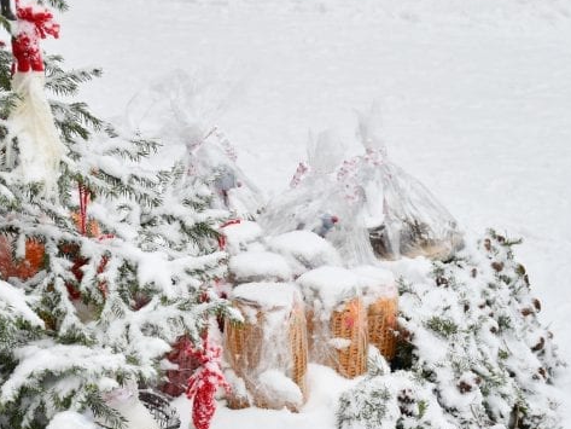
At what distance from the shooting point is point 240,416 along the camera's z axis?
2.82 m

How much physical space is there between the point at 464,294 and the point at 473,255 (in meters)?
0.33

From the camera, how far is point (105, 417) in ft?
6.91

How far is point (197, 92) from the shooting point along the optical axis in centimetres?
363

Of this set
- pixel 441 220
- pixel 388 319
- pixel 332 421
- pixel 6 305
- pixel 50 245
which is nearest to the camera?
pixel 6 305

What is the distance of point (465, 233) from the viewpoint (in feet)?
14.4

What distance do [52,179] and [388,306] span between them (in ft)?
5.78

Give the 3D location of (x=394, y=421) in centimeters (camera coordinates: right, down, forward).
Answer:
(31, 60, 297)

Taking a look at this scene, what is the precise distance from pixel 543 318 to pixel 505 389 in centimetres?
108

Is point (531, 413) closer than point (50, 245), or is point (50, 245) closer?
point (50, 245)

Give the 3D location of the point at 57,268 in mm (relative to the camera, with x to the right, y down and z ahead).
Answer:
(-516, 124, 2196)

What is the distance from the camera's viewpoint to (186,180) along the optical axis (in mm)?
3555

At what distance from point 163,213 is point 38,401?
2.18ft

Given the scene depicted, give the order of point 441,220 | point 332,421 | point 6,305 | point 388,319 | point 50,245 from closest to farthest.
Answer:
point 6,305
point 50,245
point 332,421
point 388,319
point 441,220

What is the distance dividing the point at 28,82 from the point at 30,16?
127 millimetres

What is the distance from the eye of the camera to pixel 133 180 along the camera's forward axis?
227cm

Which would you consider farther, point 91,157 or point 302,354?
point 302,354

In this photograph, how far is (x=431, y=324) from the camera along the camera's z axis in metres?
3.57

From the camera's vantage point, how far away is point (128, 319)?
216 cm

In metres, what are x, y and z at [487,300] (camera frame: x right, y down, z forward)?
(0.79, 0.34, 4.07)

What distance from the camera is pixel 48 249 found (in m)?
2.22

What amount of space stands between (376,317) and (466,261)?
36.0 inches

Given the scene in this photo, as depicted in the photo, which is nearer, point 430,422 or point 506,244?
point 430,422
